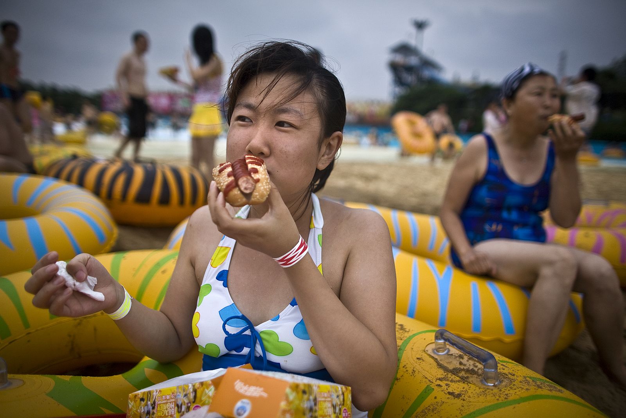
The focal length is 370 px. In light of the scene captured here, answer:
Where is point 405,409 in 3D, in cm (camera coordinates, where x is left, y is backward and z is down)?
(-30, -122, 66)

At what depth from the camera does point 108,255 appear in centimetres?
203

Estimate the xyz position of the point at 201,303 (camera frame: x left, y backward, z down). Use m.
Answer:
(0.35, -1.18, 0.30)

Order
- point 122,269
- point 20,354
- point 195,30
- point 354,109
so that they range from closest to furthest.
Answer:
point 20,354 < point 122,269 < point 195,30 < point 354,109

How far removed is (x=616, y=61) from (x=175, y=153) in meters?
22.6

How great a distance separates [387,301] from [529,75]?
2022mm

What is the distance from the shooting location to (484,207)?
8.11 ft

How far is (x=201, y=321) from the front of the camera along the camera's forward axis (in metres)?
1.15

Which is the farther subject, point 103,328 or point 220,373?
point 103,328

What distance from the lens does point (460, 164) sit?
2.50 metres

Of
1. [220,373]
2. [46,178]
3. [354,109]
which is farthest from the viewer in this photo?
[354,109]

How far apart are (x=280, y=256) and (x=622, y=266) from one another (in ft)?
11.1

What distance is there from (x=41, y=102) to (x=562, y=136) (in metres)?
16.2

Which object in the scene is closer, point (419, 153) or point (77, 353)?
point (77, 353)

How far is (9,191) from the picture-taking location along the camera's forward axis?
3.00m

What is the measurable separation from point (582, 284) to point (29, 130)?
7.30 meters

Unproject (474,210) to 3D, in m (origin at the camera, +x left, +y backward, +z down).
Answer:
(-1.09, -2.51, 0.01)

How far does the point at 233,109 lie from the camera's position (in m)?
1.30

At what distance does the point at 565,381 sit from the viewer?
2.16m

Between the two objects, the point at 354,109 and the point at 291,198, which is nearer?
the point at 291,198

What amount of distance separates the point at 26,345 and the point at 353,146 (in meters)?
20.6

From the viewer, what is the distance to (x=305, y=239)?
1.28 meters

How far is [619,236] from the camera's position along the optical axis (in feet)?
10.2
